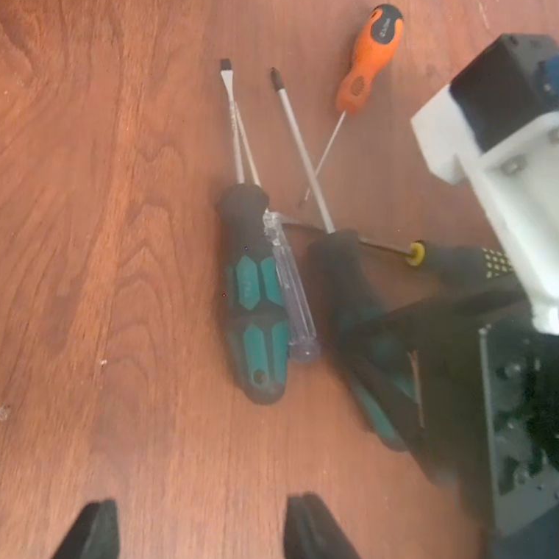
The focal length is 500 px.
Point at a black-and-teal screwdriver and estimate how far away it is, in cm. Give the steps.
Position in the image: (258, 322)
Edges: (224, 276), (277, 273)
Size in pixels = sqrt((277 - 224)^2 + (276 - 273)^2) = 53 px
Real size ≈ 2.6 cm
Distance from the camera = focal length * real size / size in pixels = 500 * 2.6 / 53 = 24.5 cm
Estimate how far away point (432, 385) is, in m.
0.183
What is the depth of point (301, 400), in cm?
25.6
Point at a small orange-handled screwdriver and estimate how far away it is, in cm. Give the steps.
Position in the image: (381, 34)
Edges: (316, 164), (395, 7)
Size in pixels = sqrt((395 - 316)^2 + (164 - 7)^2) = 176 px
Real size ≈ 11.8 cm
Distance from the camera = focal length * real size / size in pixels = 500 * 11.8 / 176 = 33.5 cm
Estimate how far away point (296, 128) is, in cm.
30.0
